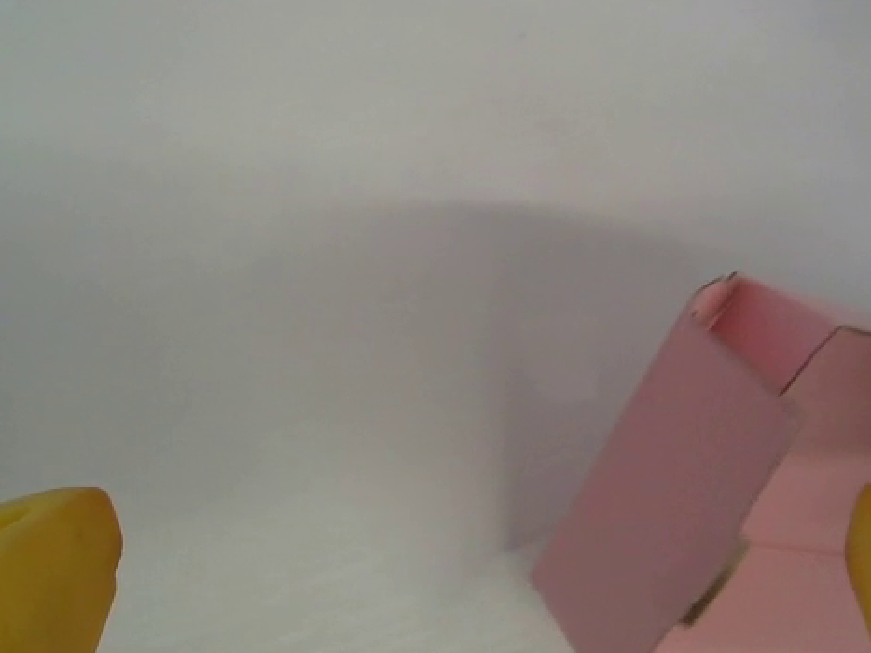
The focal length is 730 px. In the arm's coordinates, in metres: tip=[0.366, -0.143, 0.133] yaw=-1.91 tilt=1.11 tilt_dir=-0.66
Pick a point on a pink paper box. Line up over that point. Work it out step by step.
Pink paper box: pixel (741, 471)
Spot straight below the gripper: (214, 611)
Error right in the picture ~ 0.084 m
Error up in the picture ~ 0.024 m
Picture right, in the arm's axes = (cos(yaw), sin(yaw)) = (cos(-1.91), sin(-1.91)) = (-0.333, -0.943)
Picture up, in the arm's axes = (-sin(yaw), cos(yaw)) = (0.943, -0.333)
Move = error right * picture right + error up * picture up = 0.084 * (-0.333, -0.943) + 0.024 * (0.943, -0.333) = (-0.005, -0.087) m
Goal = tip + move = (0.366, -0.143) + (-0.005, -0.087) = (0.361, -0.230) m
Length of the move = sqrt((-0.005)**2 + (-0.087)**2) = 0.087 m
Lined up before the move (within 0.02 m)? 0.087 >= 0.02, so no
